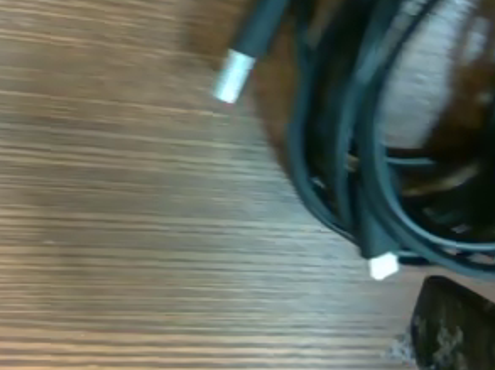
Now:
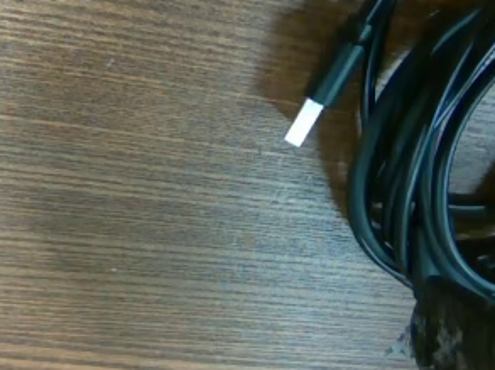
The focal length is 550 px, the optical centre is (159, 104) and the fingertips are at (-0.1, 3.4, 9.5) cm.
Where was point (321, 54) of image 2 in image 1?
[247, 5]
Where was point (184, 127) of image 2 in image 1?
[112, 88]
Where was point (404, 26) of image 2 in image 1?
out of view
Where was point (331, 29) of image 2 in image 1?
out of view
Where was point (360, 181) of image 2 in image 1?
[296, 140]
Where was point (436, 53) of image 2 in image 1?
[364, 0]
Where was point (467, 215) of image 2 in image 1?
[415, 170]
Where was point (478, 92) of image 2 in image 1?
[410, 40]
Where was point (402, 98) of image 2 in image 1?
[335, 48]
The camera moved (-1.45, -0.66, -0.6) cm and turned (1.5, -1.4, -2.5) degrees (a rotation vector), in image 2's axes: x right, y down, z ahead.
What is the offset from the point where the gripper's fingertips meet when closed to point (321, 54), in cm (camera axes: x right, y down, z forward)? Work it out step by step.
In image 1: (247, 5)
Lens distortion: small
With the camera's turn undone = (247, 5) rotated by (-1.5, 1.4, 2.5) degrees = (264, 24)
Shift in x = 264 - 321 = -57 px
Pixels from centre = 264 - 159 = 105 px
Depth = (focal length * move right - pixels from centre * move ahead) / shift = (550 * (-1.45) - 105 * (-0.6)) / (-57) = (-797.5 - (-63)) / (-57) = -734.5 / (-57) = 12.9 cm
Right of the camera = (x - centre x) * depth / focal length = (321 - 159) * 12.9 / 550 = 3.8 cm
Down from the camera = (y - centre y) * depth / focal length = (54 - 104) * 12.9 / 550 = -1.2 cm
Offset = (right, down, depth) - fingertips = (3.8, -1.2, 12.9) - (-0.1, 3.4, 9.5) = (3.9, -4.6, 3.4) cm
Between the fingers? no
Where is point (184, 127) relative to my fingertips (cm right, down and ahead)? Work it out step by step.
In image 1: (112, 88)
Lens distortion: small
With the camera's turn undone = (112, 88) rotated by (-1.5, 1.4, 2.5) degrees = (126, 101)
Shift in x = 126 - 184 = -58 px
Pixels from centre = 126 - 159 = -33 px
Depth = (focal length * move right - pixels from centre * move ahead) / shift = (550 * (-1.45) - (-33) * (-0.6)) / (-58) = (-797.5 - 19.8) / (-58) = -817.3 / (-58) = 14.1 cm
Right of the camera = (x - centre x) * depth / focal length = (184 - 159) * 14.1 / 550 = 0.6 cm
Down from the camera = (y - centre y) * depth / focal length = (127 - 104) * 14.1 / 550 = 0.6 cm
Offset = (right, down, depth) - fingertips = (0.6, 0.6, 14.1) - (-0.1, 3.4, 9.5) = (0.7, -2.8, 4.6) cm
Between the fingers? no
